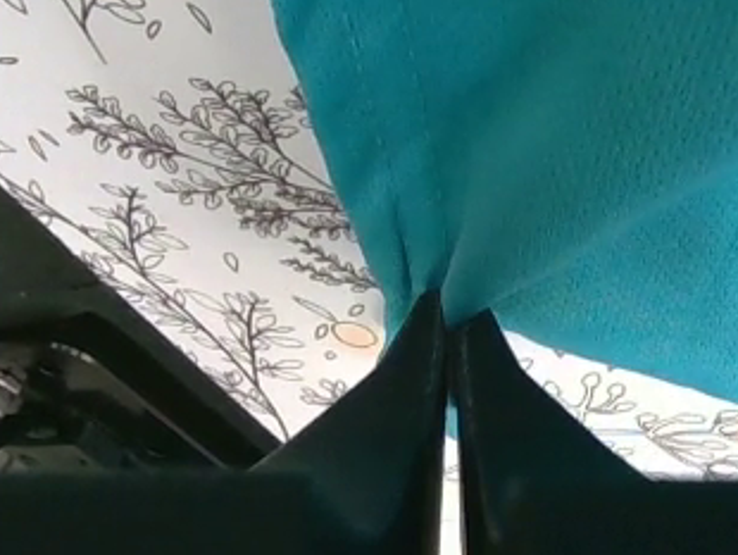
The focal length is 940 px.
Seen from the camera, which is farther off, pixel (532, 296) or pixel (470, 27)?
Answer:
pixel (532, 296)
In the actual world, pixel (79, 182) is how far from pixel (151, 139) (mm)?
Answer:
about 22 mm
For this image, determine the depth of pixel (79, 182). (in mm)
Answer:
about 162 mm
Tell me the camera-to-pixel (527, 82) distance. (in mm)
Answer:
about 115 mm
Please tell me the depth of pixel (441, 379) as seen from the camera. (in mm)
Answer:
about 108 mm
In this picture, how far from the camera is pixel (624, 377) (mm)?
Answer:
about 170 mm
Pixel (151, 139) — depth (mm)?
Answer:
about 146 mm
